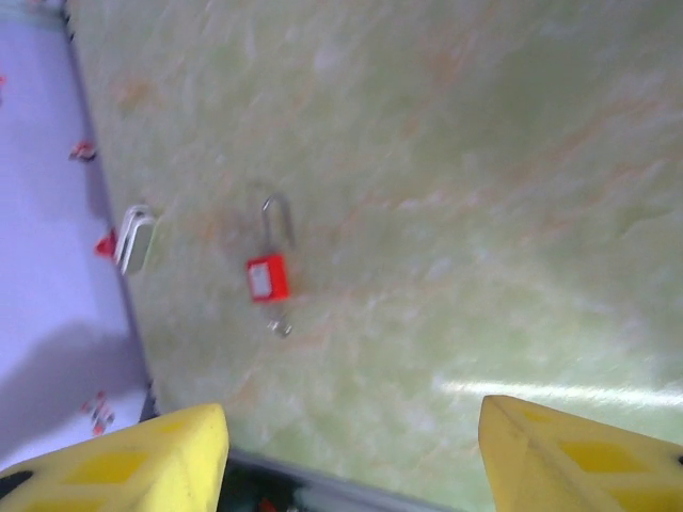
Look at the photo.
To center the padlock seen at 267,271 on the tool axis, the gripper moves 0.08 m left and 0.11 m down.
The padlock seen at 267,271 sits 0.33 m from the gripper's fingertips.
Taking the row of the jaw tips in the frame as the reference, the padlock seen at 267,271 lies above it.
